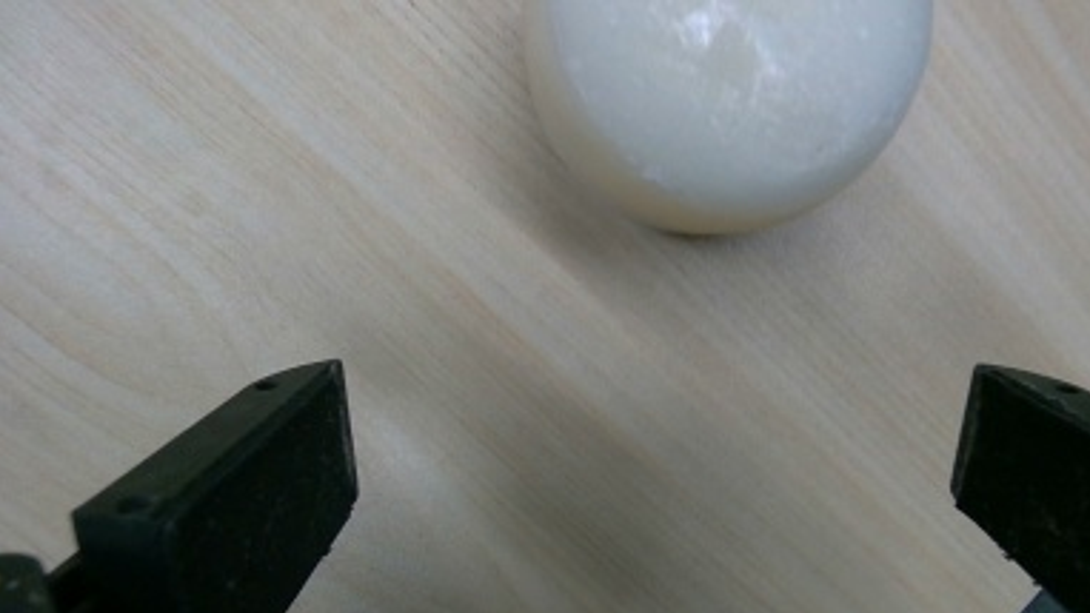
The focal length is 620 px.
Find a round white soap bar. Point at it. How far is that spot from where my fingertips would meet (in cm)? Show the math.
Where the fingertips would meet: at (647, 377), depth ≈ 11.2 cm
Round white soap bar: at (723, 106), depth ≈ 9.3 cm
Ahead = object depth − fingertip depth = 9.3 − 11.2 = -1.9 cm
Right of the fingertips ≈ 1.0 cm
Down from the fingertips ≈ -4.2 cm
Total distance = √(ahead² + right² + down²) = √((-1.9)² + 1.0² + (-4.2)²) = 4.7 cm
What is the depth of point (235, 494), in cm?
6.3
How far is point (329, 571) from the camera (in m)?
0.13
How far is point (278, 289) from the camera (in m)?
0.12
